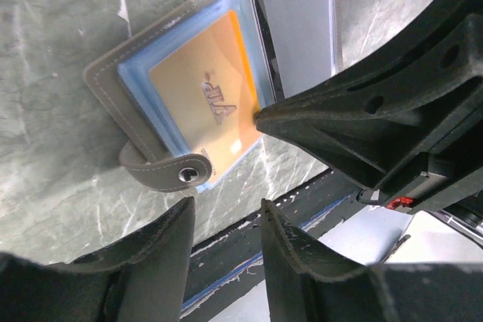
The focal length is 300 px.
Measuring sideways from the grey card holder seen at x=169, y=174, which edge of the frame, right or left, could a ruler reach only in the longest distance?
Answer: Right.
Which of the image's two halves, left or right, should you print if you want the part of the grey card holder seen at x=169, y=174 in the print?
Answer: Left.
